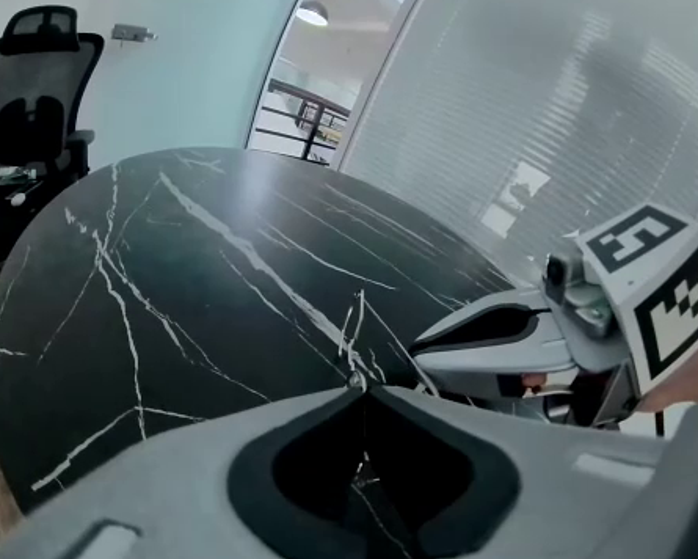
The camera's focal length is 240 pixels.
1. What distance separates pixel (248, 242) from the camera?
I'd say 235 millimeters.
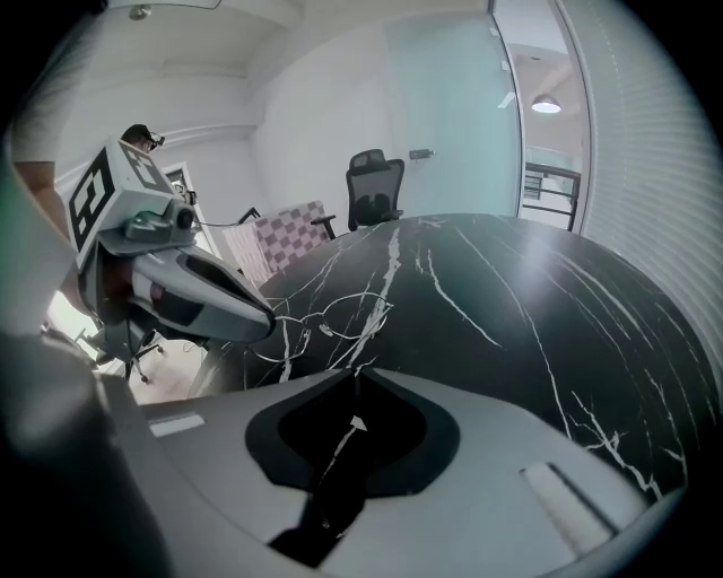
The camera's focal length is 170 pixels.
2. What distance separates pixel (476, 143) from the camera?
I'd say 957 millimeters.
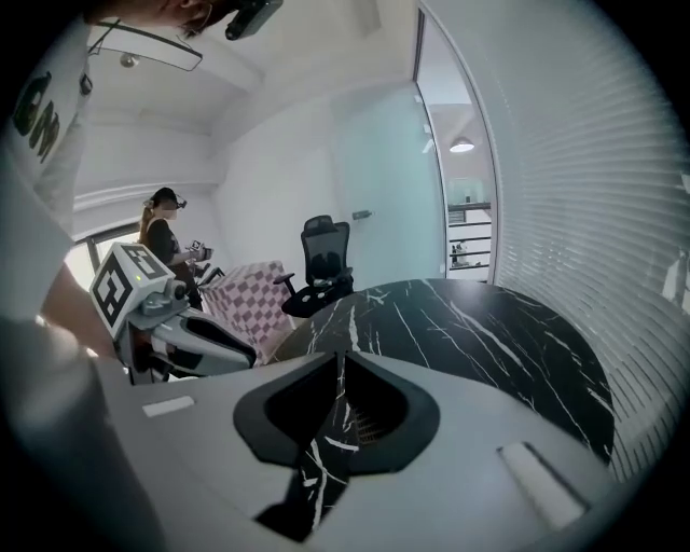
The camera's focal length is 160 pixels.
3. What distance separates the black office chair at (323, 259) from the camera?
I'd say 1559 millimeters.
